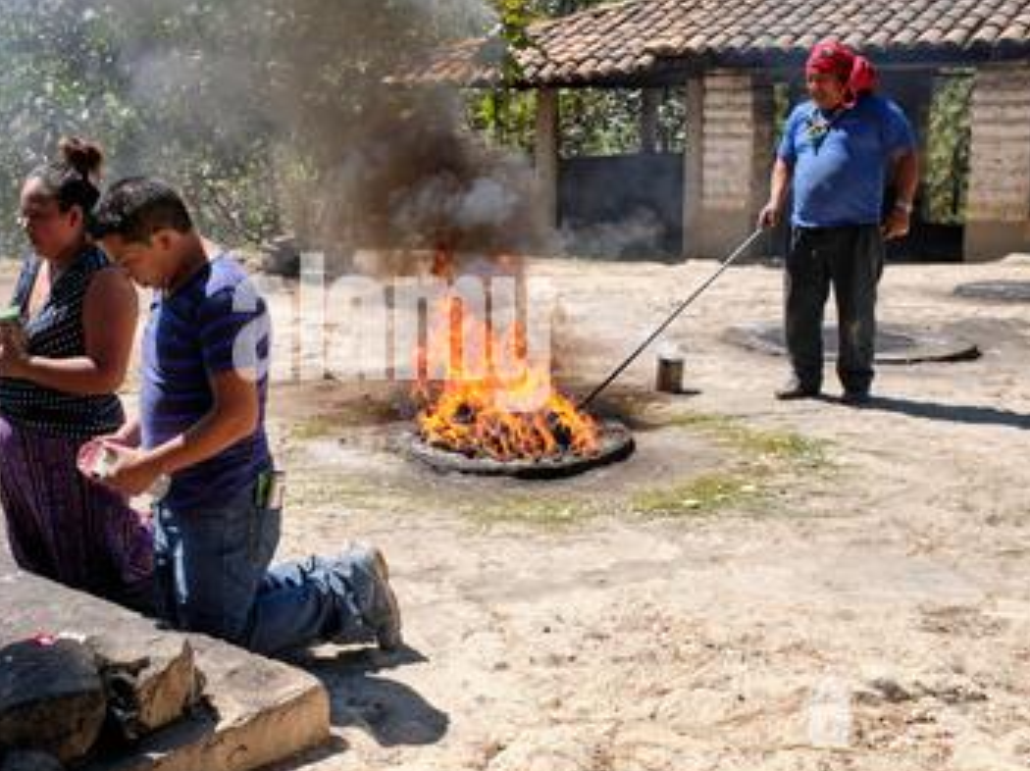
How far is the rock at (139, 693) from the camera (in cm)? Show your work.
Endpoints: (102, 679), (204, 679)
Physical span ≈ 23.7 cm
Span in the image = 204 - 102 = 102 px
Focal length ≈ 1230 px
Distance = focal length × physical span / span in the image = 1230 × 23.7 / 102 = 285.8 cm
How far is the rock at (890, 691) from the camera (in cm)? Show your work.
Endpoints: (872, 679), (908, 701)
Physical span ≈ 11.6 cm
Span in the image = √((908 - 872)² + (701 - 679)²) = 42 px
Distance = focal length × physical span / span in the image = 1230 × 11.6 / 42 = 339.7 cm
